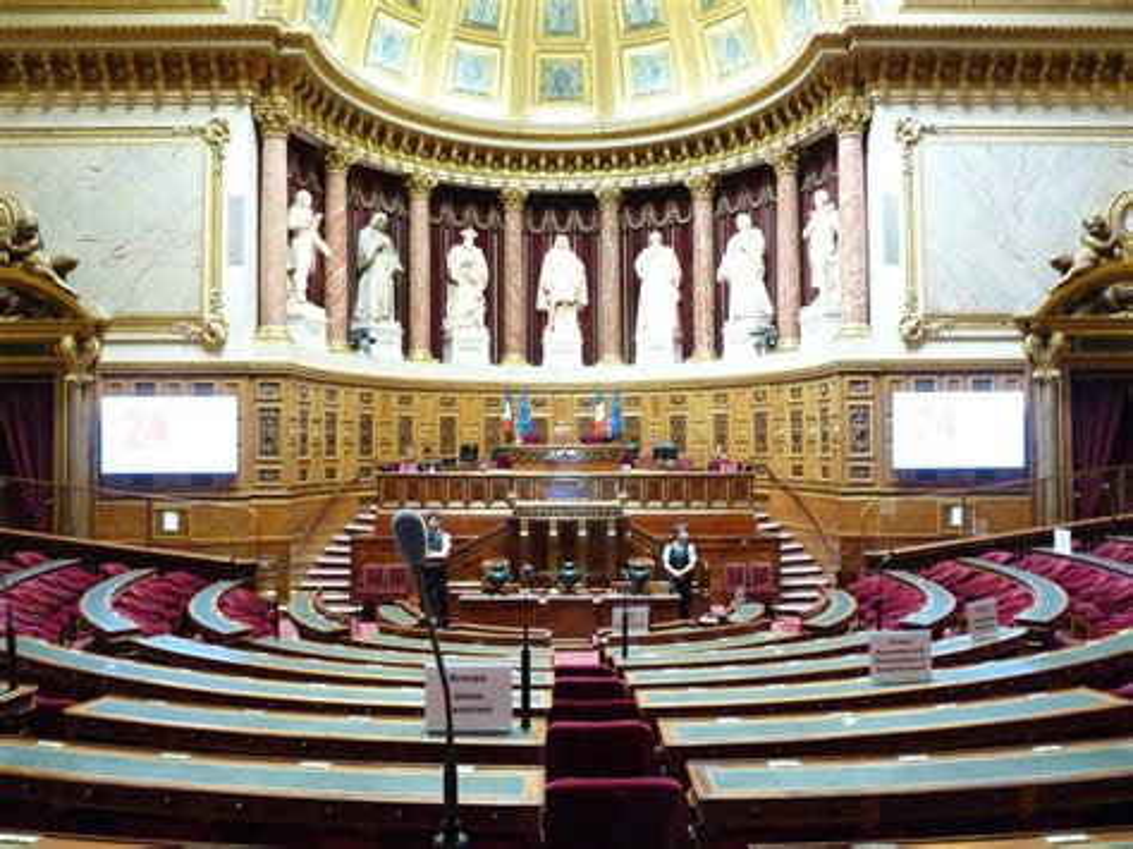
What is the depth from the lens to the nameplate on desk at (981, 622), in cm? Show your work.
Opposite edges: (981, 599), (981, 641)
Real size across the view: about 33.6 cm
Size in pixels = 641 - 599 = 42 px
Focal length: about 970 px
Depth = focal length * real size / size in pixels = 970 * 33.6 / 42 = 776.0 cm
